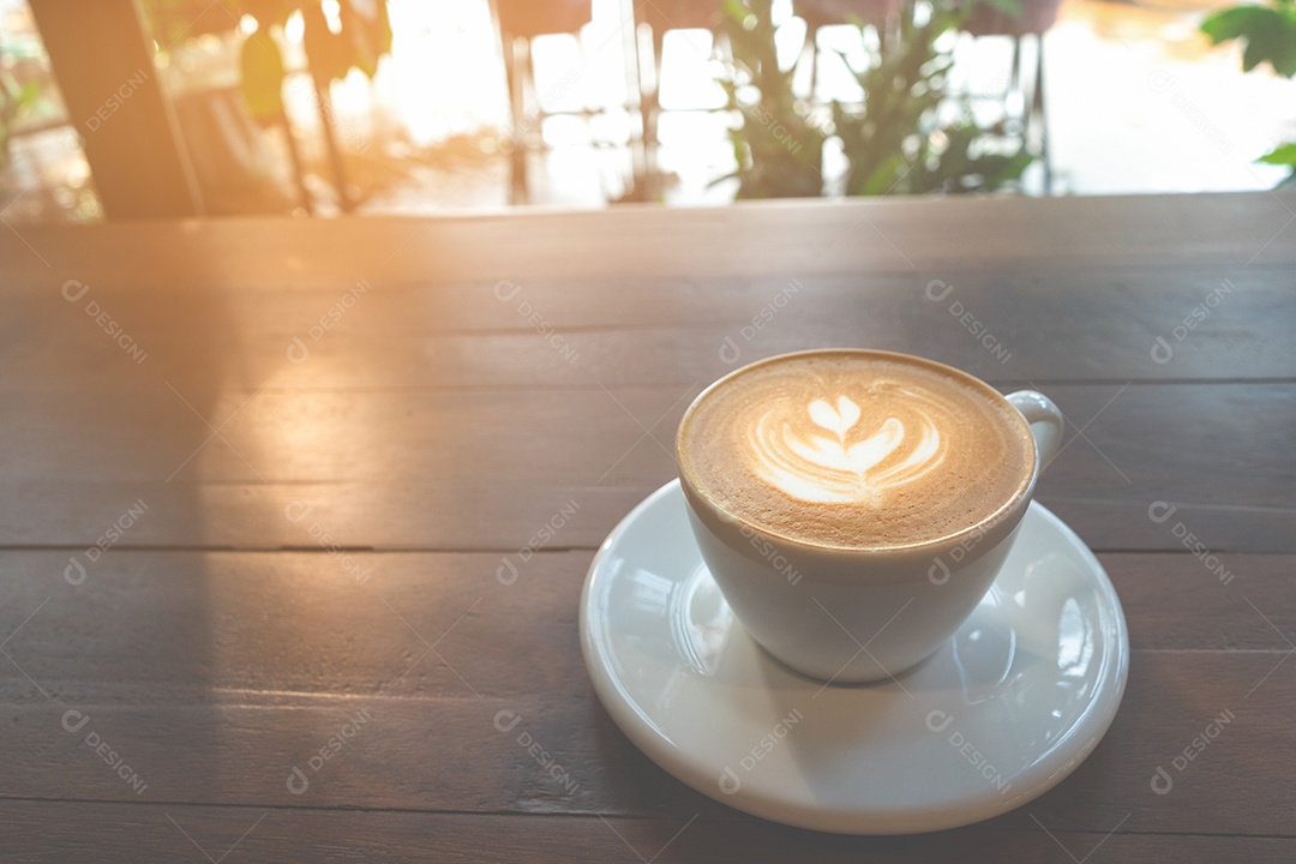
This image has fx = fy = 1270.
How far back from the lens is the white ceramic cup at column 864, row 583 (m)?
~0.326 m
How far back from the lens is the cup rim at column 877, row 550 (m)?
~0.322 m
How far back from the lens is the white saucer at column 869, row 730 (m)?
~0.335 m
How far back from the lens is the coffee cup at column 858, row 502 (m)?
~0.349 m
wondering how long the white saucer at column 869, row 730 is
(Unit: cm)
~14.3 cm
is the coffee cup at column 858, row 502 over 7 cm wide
Yep
